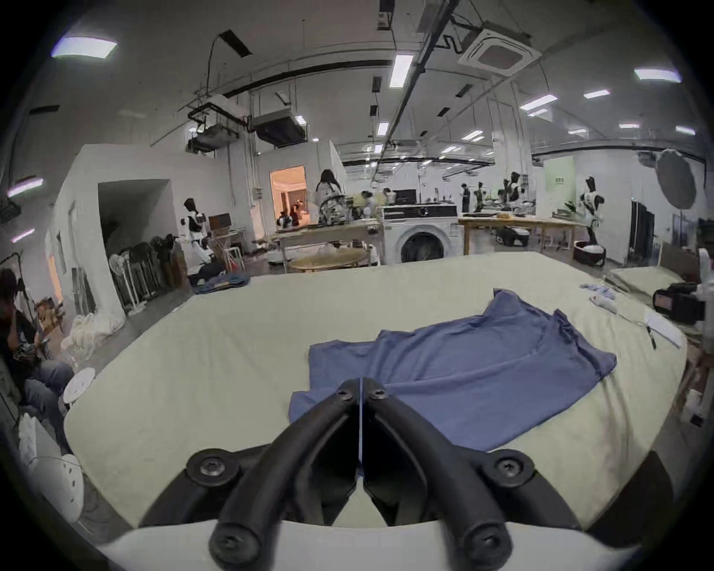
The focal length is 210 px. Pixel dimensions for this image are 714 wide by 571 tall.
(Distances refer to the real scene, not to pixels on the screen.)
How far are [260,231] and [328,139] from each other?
133.44 inches

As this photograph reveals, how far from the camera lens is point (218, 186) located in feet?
15.107

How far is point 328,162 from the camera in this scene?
5.510m

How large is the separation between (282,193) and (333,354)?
265.30 inches

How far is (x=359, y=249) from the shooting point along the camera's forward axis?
6.759 ft

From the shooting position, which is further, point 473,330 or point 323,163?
point 323,163

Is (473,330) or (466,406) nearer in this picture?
(466,406)

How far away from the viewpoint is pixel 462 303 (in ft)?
1.959

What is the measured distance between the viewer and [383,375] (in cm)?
37.0

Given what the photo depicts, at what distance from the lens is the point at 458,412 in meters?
0.273

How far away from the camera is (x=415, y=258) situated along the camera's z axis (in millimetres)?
1603

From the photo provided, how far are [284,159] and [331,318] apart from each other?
6.559m

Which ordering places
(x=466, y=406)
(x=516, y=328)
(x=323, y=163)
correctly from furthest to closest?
(x=323, y=163) → (x=516, y=328) → (x=466, y=406)

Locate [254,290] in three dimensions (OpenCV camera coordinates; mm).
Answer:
(-449, 20, 852)

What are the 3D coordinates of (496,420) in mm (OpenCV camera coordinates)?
(217, 210, 240)

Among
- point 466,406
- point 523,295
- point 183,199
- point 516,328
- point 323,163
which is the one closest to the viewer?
point 466,406

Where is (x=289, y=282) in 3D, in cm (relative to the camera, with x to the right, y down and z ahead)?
(-30.8, -1.6, 93.3)

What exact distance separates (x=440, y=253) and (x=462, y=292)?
0.993 m

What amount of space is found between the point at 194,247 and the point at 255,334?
11.683ft

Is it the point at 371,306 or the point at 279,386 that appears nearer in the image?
the point at 279,386

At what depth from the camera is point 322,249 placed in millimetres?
2026

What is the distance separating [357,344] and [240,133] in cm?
669.6

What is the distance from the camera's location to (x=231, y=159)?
463.6cm
